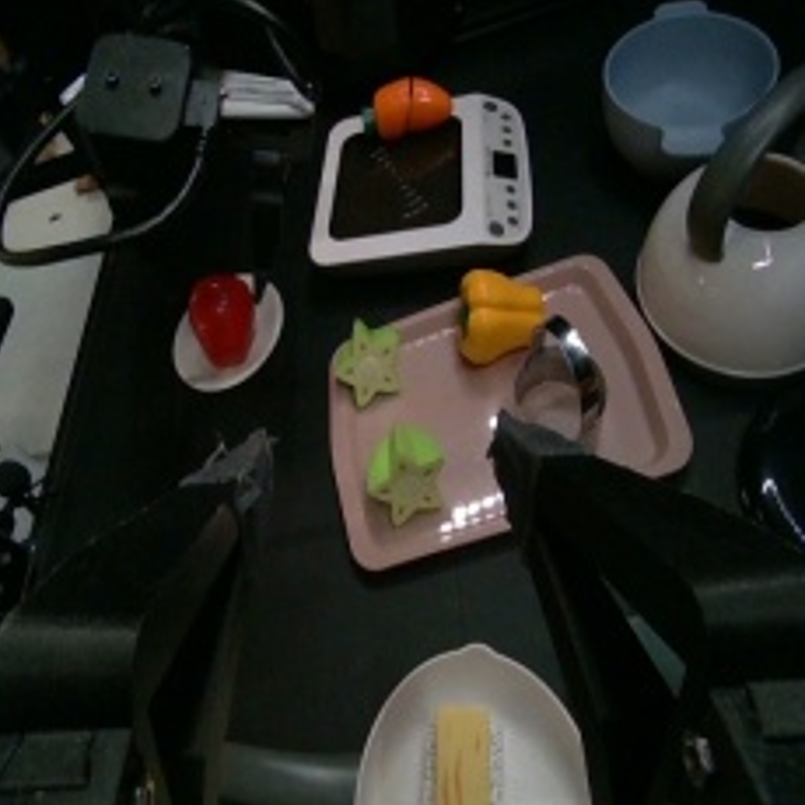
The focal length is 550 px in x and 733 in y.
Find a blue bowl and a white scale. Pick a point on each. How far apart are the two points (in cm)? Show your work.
Blue bowl: pixel (687, 78), depth ~ 45.4 cm
White scale: pixel (421, 176), depth ~ 46.3 cm
Offset in the image plane ~ 22.9 cm
Depth offset = 46.3 - 45.4 = 0.9 cm
Distance = sqrt(offset in the image plane**2 + depth offset**2) = sqrt(22.9**2 + 0.9**2) = 22.9 cm
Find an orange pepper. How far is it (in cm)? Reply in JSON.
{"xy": [505, 309], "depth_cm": 37.7}
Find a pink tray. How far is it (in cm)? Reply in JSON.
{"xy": [610, 428], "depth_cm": 34.5}
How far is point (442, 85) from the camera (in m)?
0.58
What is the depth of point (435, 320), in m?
0.41
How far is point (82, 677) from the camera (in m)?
0.07
